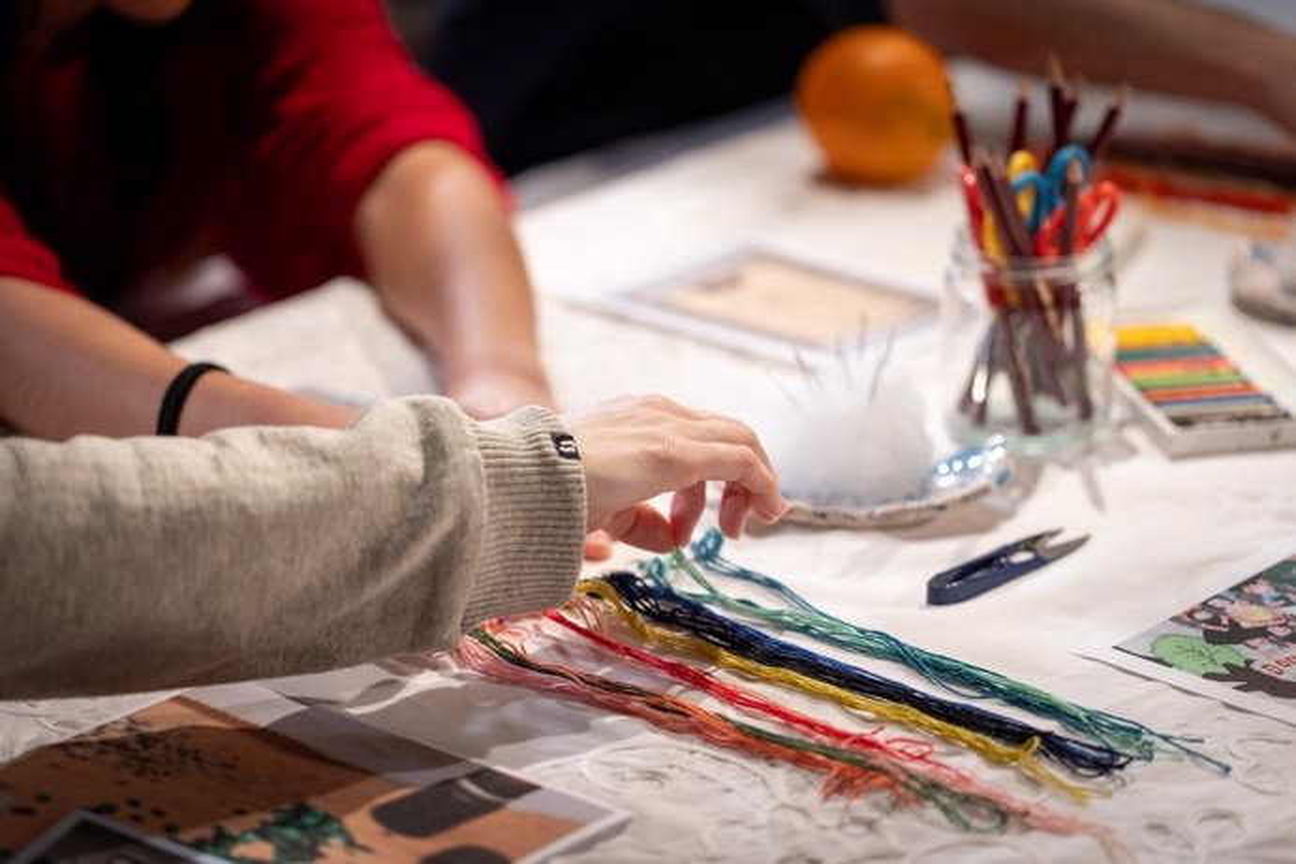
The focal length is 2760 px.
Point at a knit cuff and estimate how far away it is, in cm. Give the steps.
Location: (528, 515)
Edge pixels: (519, 611), (538, 408)
Span in pixels = √((538 - 519)² + (611 - 408)²) = 204 px
True span ≈ 8.8 cm
Distance from the camera = focal length · true span / span in pixels = 2760 · 8.8 / 204 = 119.1 cm
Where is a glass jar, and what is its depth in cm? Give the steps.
Location: (1028, 346)
Edge pixels: (1026, 258), (1032, 453)
Span in pixels = √((1032 - 1026)² + (453 - 258)²) = 195 px
True span ≈ 10.4 cm
Distance from the camera = focal length · true span / span in pixels = 2760 · 10.4 / 195 = 147.2 cm
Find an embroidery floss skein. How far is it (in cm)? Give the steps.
Location: (767, 742)
Edge pixels: (462, 647), (1127, 855)
Span in pixels = √((1127 - 462)² + (855 - 647)²) = 697 px
True span ≈ 29.9 cm
Distance from the camera = focal length · true span / span in pixels = 2760 · 29.9 / 697 = 118.4 cm
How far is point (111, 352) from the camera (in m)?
1.416
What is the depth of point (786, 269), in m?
1.753
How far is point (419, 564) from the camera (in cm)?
115.7
